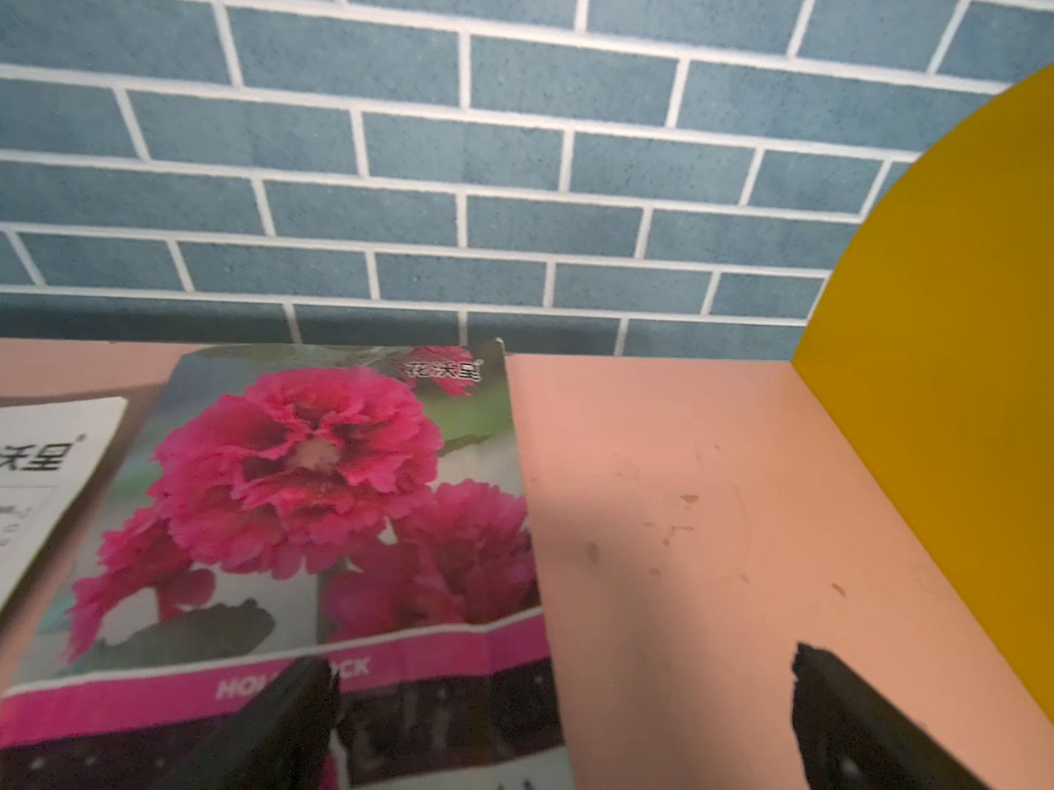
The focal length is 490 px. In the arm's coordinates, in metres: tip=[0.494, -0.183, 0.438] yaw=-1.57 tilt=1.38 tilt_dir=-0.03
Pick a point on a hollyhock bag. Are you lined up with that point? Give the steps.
Hollyhock bag: at (314, 516)
Going straight down, the gripper lands at: (546, 714)
Offset right in the picture ≈ -0.067 m
Offset up in the picture ≈ 0.044 m
Picture right, in the arm's axes = (cos(yaw), sin(yaw)) = (cos(-1.57), sin(-1.57)) = (0.001, -1.000)
Picture up, in the arm's axes = (-sin(yaw), cos(yaw)) = (1.000, 0.001)
Move = offset right · picture right + offset up · picture up = -0.067 · (0.001, -1.000) + 0.044 · (1.000, 0.001) = (0.044, 0.067) m
Goal = tip + move = (0.494, -0.183) + (0.044, 0.067) = (0.538, -0.116) m
Distance to move = √(0.044² + 0.067²) = 0.080 m
Lined up (within 0.02 m)? 0.080 ≥ 0.02, so no
